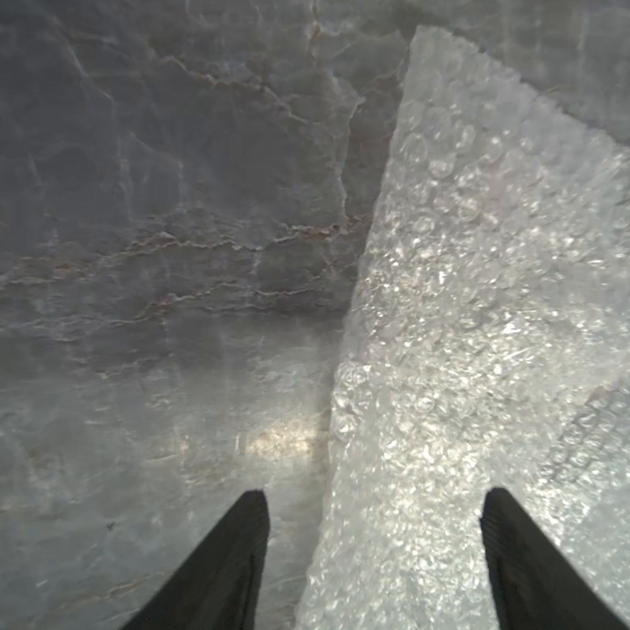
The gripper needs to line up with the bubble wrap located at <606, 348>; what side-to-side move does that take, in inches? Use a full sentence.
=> In the left-right direction, the bubble wrap located at <606, 348> is displaced from the claw by 4.7 in right.
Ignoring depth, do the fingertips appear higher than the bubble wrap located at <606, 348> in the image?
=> No.
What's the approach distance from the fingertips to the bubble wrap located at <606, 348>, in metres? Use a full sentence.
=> To be level with the bubble wrap located at <606, 348>, the gripper must still advance 0.086 m.
